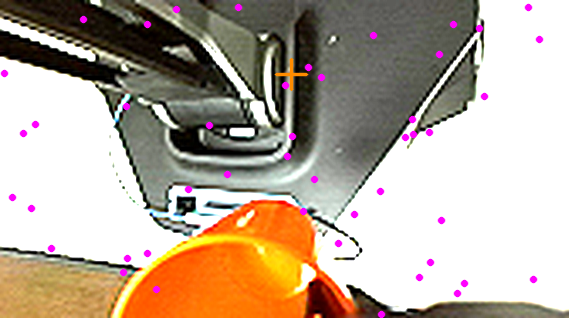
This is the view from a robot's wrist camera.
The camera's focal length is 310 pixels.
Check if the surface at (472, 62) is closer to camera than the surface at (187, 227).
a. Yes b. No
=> a. Yes
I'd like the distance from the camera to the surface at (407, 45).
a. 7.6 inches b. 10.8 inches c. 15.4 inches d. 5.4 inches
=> c. 15.4 inches
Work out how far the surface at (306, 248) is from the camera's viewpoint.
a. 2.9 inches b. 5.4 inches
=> b. 5.4 inches
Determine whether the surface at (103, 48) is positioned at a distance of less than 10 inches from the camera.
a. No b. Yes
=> b. Yes
